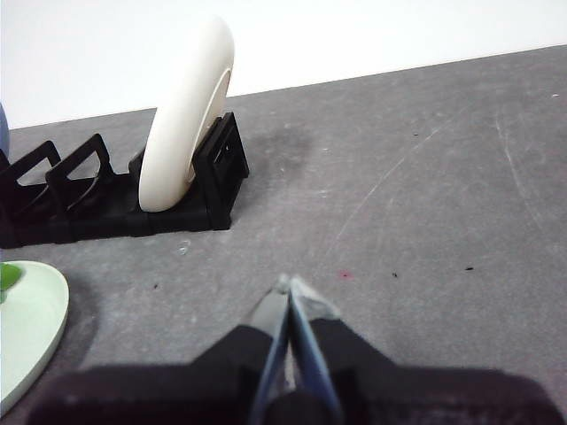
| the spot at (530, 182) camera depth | 36.2 cm |
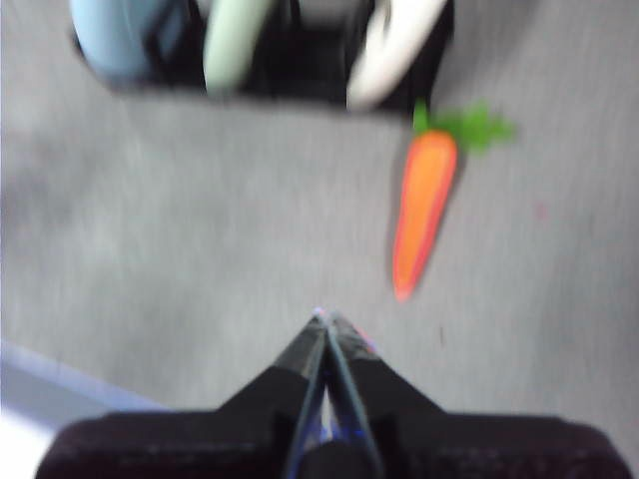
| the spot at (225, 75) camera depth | 41.6 cm |
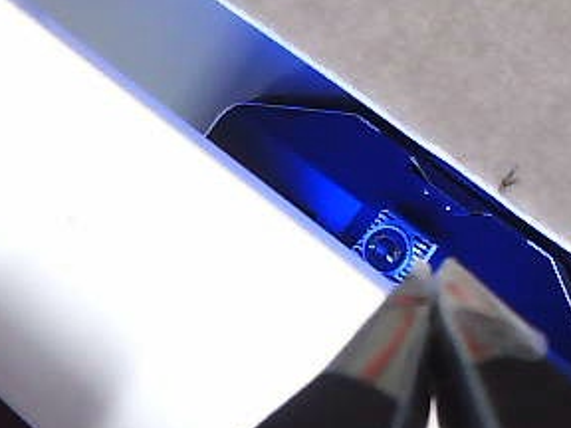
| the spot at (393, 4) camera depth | 33.3 cm |
